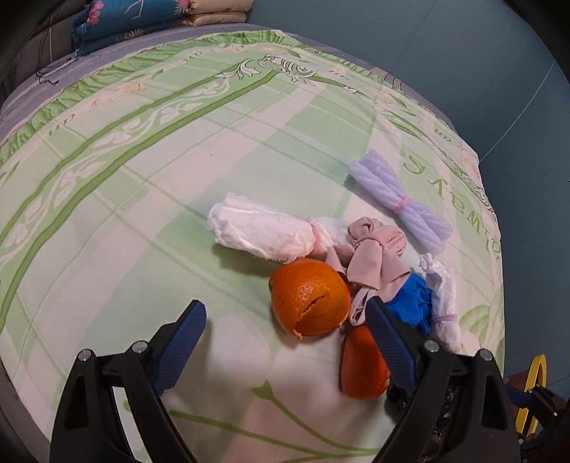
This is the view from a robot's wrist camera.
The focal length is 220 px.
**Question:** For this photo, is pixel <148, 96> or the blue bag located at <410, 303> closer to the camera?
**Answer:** blue bag located at <410, 303>

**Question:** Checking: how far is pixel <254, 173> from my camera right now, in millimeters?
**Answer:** 215

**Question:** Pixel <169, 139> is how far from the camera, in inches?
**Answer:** 8.3

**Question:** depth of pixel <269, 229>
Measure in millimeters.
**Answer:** 141

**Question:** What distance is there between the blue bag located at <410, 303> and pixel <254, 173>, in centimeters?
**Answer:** 18.5

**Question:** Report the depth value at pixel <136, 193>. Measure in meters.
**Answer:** 0.165

